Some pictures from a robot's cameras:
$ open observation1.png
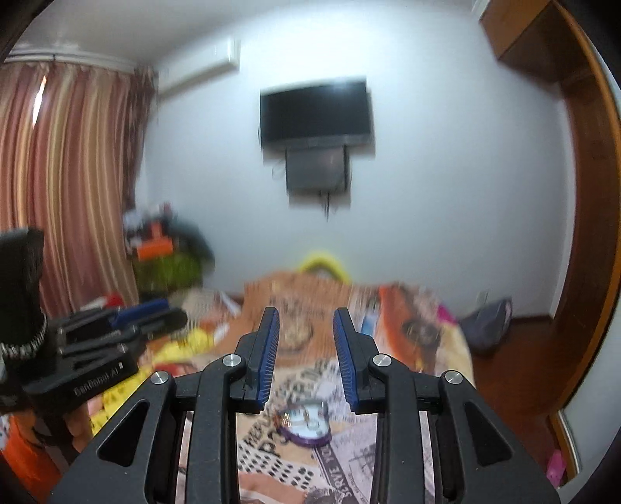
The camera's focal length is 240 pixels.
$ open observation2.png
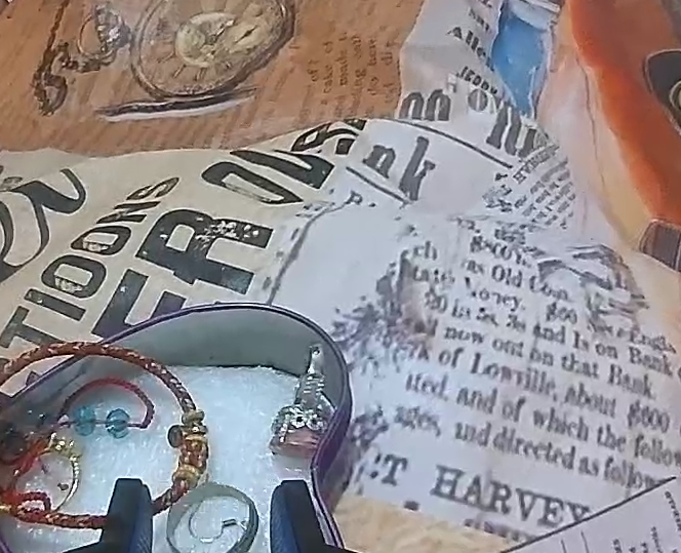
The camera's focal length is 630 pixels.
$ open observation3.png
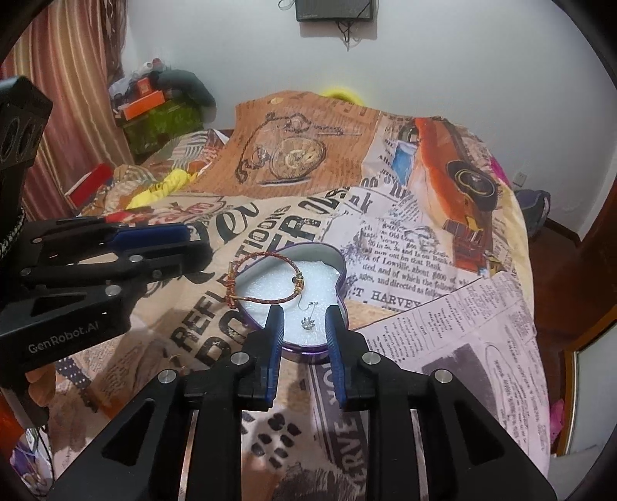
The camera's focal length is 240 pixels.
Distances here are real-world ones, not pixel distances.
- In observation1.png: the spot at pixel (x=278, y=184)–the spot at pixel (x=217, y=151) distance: 0.6m
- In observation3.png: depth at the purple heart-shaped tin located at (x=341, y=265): 0.2m
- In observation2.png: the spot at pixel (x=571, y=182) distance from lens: 0.3m
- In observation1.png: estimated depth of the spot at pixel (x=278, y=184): 1.6m
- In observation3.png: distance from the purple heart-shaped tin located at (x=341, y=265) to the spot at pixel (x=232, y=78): 1.6m
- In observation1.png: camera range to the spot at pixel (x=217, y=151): 1.7m
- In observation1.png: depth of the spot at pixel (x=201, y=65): 1.4m
